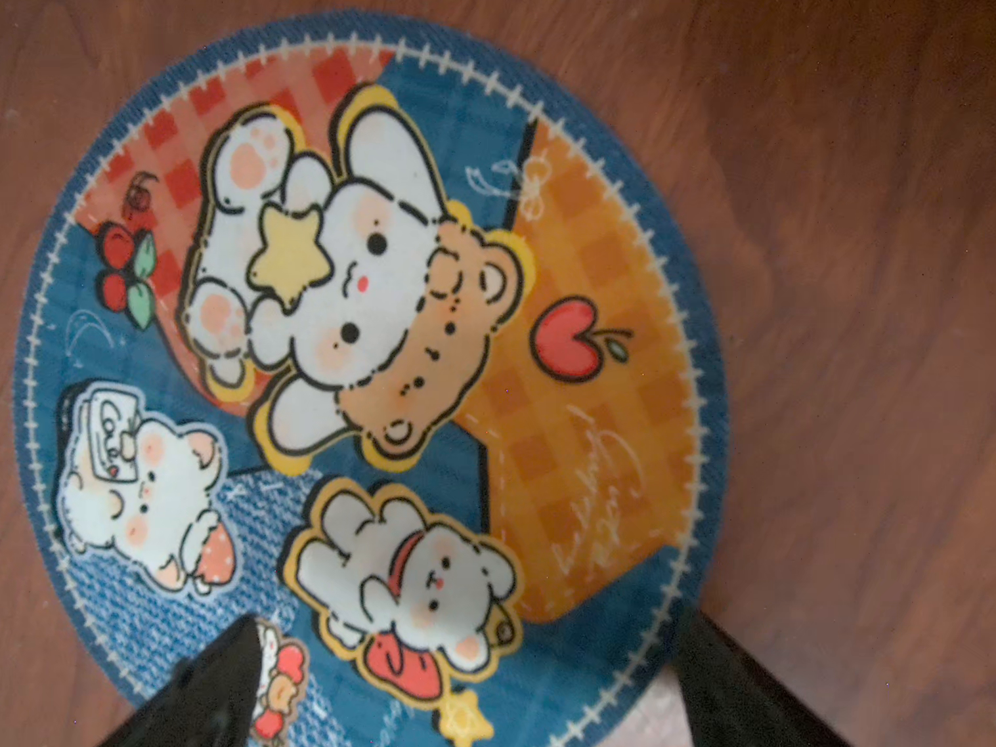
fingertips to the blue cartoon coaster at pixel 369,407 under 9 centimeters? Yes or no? yes
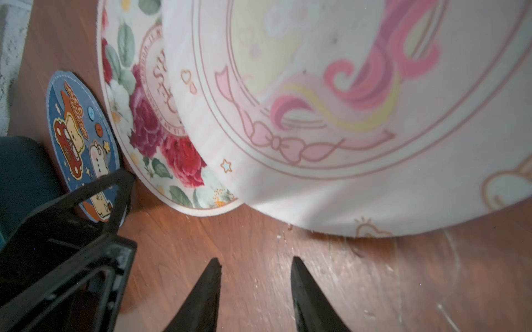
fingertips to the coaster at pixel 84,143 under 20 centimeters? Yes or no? no
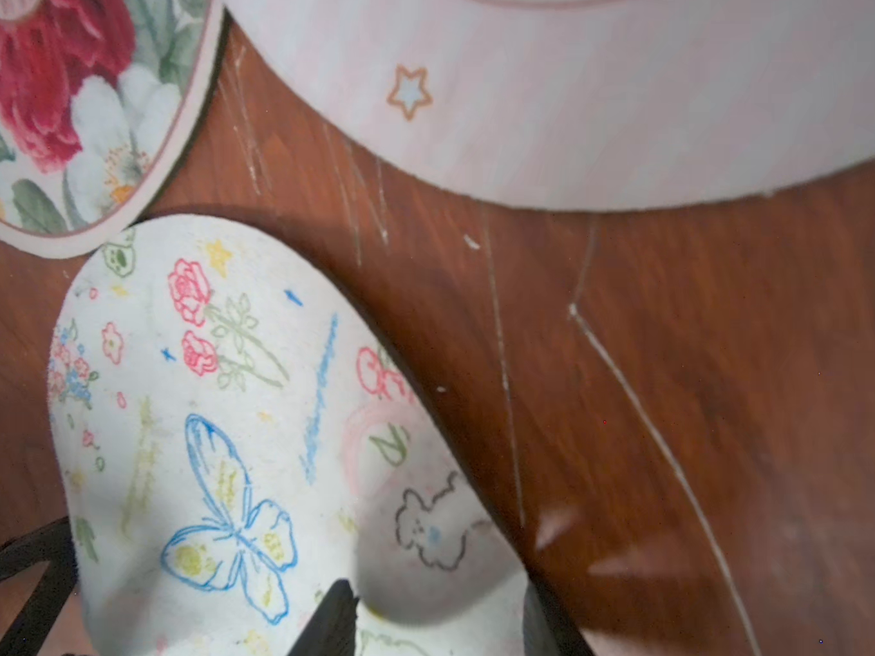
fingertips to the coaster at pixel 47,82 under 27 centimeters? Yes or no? yes
